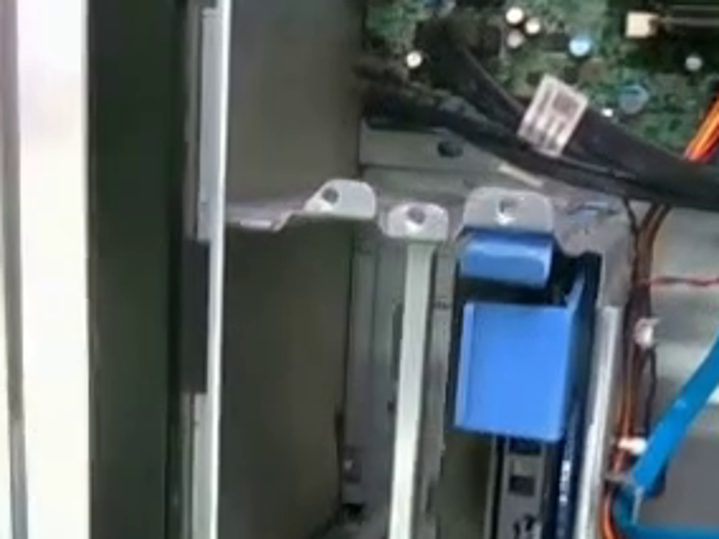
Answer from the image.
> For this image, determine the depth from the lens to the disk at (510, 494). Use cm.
Close to 20.6 cm.
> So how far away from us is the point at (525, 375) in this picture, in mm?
197 mm.
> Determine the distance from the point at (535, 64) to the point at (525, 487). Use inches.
Around 6.5 in.
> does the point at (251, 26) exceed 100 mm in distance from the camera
yes
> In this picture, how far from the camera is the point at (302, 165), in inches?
12.0 in.
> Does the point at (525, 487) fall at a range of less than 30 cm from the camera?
yes
